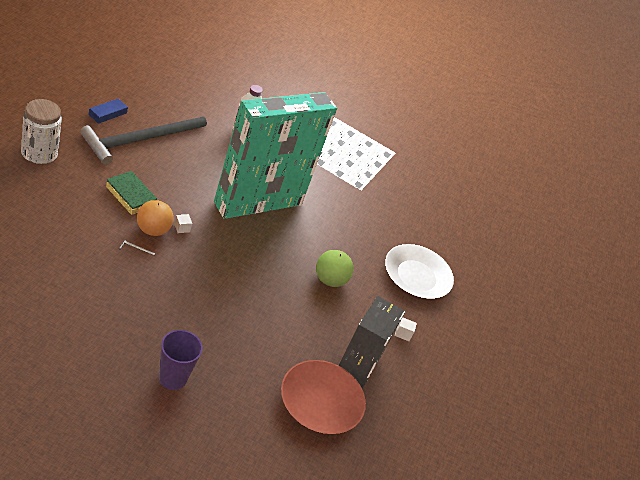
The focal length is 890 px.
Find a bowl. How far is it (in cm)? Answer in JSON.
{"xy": [323, 396], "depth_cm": 174.1}
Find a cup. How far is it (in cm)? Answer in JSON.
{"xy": [178, 350], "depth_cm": 166.3}
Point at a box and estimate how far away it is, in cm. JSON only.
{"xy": [371, 339], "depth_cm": 169.8}
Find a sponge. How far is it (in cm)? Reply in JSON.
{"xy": [129, 191], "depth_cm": 195.6}
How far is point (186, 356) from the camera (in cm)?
166.6
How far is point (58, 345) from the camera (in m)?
1.657
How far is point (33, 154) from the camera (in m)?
1.945
